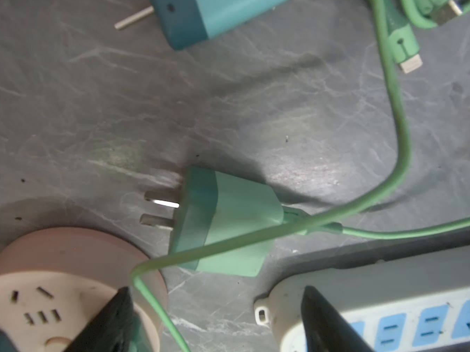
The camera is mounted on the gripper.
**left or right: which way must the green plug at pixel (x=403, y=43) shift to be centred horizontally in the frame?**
left

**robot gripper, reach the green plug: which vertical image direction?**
up

